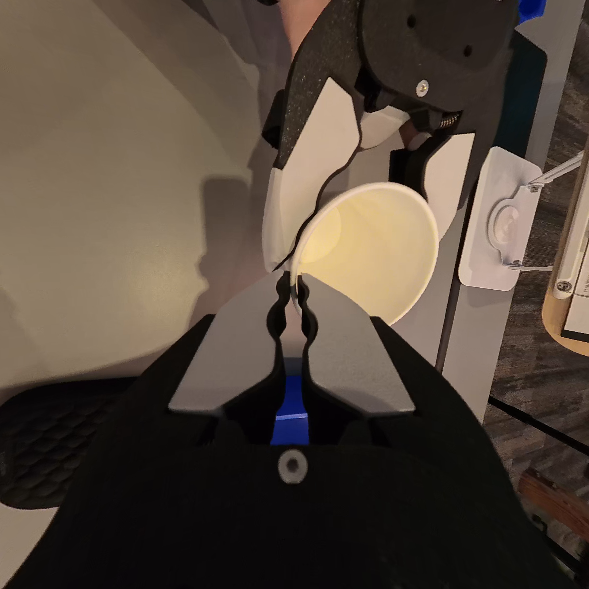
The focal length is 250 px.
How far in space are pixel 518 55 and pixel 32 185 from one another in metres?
0.661

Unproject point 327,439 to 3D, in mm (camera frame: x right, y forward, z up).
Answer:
(35, 266, -156)

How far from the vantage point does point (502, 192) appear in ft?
1.380

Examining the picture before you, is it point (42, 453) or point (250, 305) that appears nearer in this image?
point (250, 305)

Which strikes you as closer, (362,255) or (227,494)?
(227,494)

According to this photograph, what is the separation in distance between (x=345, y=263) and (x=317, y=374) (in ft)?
0.436

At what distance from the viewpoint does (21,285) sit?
22.2cm

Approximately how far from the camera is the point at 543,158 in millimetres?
449

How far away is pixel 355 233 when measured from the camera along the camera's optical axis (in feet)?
0.605

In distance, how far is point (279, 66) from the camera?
267 millimetres

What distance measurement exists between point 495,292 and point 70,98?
2.123 ft

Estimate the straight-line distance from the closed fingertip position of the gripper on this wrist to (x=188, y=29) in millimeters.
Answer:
274

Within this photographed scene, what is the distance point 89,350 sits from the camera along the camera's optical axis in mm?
249

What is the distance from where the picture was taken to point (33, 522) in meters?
0.256

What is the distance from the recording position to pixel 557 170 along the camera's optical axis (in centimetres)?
36.1

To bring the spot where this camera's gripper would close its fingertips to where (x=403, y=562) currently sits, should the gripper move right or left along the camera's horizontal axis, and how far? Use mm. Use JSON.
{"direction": "right", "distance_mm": 17}

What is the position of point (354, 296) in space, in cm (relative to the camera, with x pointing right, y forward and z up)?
(4.3, 17.6, -0.2)

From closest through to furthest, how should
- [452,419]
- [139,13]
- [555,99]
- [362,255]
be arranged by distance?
1. [452,419]
2. [362,255]
3. [139,13]
4. [555,99]

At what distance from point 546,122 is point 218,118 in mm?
565

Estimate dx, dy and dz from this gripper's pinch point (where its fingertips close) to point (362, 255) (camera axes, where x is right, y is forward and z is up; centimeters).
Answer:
(5.1, 4.0, 1.9)

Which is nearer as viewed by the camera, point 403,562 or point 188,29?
point 403,562

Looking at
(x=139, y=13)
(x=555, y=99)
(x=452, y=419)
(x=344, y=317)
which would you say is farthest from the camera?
(x=555, y=99)

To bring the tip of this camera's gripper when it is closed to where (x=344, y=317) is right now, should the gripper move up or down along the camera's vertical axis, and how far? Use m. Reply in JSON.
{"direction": "down", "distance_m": 0.019}

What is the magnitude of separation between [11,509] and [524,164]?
828 mm

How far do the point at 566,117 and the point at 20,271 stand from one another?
8.759 ft

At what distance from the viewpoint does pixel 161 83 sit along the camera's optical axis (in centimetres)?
23.3

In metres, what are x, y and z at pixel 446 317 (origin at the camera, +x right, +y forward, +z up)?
(0.266, 0.433, -0.041)
